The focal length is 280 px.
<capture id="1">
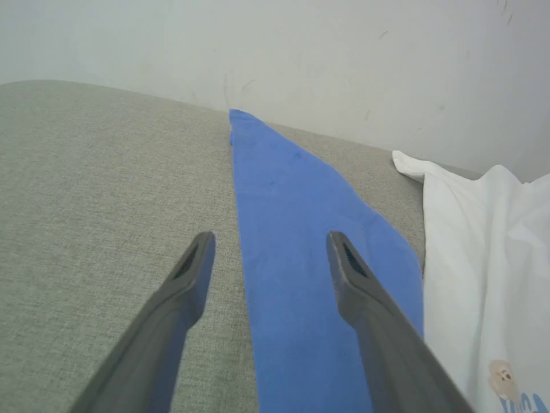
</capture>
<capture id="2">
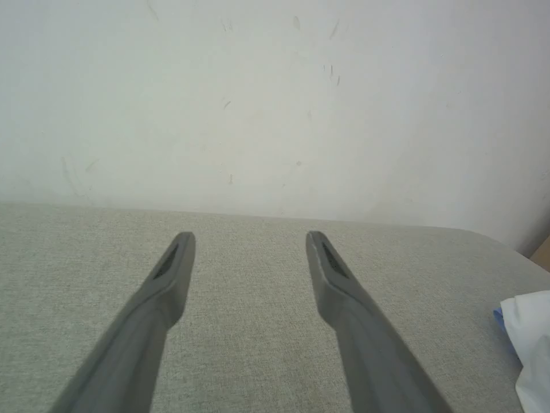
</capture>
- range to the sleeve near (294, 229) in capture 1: 20.4 cm
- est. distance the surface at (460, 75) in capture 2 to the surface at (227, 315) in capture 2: 59.2 cm
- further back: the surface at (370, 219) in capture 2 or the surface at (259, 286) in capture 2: the surface at (370, 219) in capture 2
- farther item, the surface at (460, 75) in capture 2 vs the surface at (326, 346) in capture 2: the surface at (460, 75) in capture 2
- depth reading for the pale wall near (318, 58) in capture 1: 45.4 cm
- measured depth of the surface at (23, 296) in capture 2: 18.9 cm
